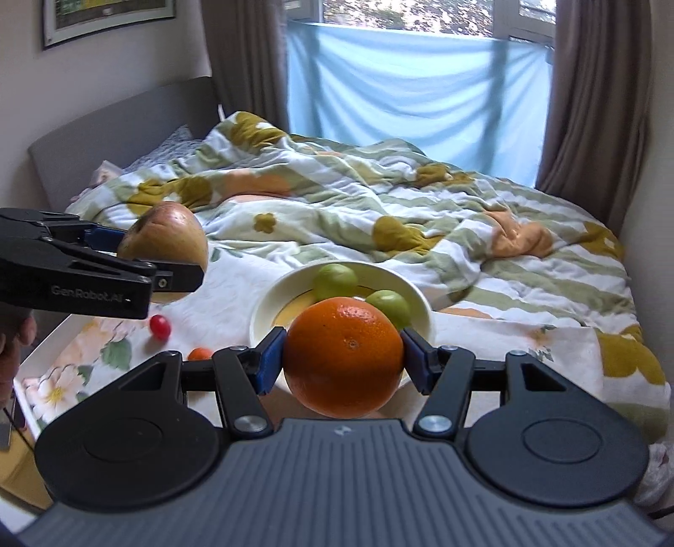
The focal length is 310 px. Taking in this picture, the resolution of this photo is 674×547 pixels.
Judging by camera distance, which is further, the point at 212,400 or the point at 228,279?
the point at 228,279

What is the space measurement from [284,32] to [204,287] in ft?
4.346

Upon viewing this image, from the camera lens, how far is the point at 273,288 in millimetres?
355

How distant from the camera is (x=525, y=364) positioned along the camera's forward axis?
78mm

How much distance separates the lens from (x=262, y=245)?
2.556 ft

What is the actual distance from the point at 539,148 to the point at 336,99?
1004 mm

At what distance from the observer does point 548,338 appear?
313 millimetres

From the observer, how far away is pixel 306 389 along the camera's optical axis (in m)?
0.111

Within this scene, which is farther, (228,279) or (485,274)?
(485,274)

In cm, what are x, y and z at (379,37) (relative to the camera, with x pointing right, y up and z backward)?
(17.5, 101.8, -115.5)

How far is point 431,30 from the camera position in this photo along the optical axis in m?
1.063

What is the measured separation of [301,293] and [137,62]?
1474 mm

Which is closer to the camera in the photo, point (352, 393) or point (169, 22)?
point (352, 393)

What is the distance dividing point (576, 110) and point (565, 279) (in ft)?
2.359

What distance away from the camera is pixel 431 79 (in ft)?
3.875

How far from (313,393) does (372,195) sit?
814 millimetres

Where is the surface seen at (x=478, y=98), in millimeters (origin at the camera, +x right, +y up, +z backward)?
(597, 707, -1140)

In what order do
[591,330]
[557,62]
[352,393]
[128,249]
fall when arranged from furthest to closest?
1. [557,62]
2. [591,330]
3. [128,249]
4. [352,393]

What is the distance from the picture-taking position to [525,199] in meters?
0.958

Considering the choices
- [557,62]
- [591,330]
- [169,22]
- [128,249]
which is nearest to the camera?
[128,249]

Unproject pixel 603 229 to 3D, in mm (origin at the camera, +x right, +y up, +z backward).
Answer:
(890, 107, -788)

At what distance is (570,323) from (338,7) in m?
1.565

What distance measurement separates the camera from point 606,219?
3.145 ft
